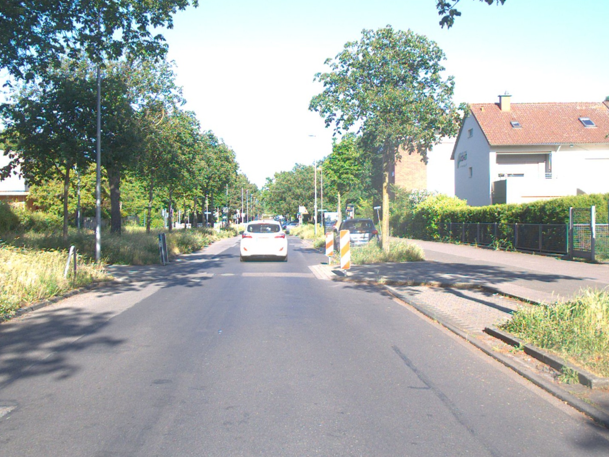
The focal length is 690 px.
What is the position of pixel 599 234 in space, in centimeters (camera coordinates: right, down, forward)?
(971, 17, 2286)

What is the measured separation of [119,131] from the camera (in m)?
25.1

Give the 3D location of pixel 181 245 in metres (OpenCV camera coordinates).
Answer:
(-6.12, 0.79, 33.99)

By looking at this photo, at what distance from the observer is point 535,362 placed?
25.0 feet

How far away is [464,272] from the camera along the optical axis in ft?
59.6

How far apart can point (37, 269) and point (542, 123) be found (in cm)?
3939

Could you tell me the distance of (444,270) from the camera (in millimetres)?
19133

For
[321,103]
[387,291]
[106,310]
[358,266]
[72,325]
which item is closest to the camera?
[72,325]

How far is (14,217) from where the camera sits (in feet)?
139

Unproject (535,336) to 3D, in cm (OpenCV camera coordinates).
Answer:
(287, 128, 862)

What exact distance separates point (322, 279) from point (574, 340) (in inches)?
404

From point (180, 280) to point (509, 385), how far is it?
12228mm

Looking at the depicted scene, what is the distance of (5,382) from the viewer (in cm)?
665

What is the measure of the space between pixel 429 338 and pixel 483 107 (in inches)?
1677

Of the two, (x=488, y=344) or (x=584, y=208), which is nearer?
(x=488, y=344)

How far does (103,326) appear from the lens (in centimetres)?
1003

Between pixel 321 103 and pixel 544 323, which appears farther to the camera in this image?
pixel 321 103

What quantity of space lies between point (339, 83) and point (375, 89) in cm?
164

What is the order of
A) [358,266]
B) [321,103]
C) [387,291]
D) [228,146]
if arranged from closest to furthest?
[387,291] < [358,266] < [321,103] < [228,146]

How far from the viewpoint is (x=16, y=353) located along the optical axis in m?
8.17

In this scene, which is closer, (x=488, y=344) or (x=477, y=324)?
(x=488, y=344)

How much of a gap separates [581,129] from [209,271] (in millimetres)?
34128

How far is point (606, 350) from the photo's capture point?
298 inches
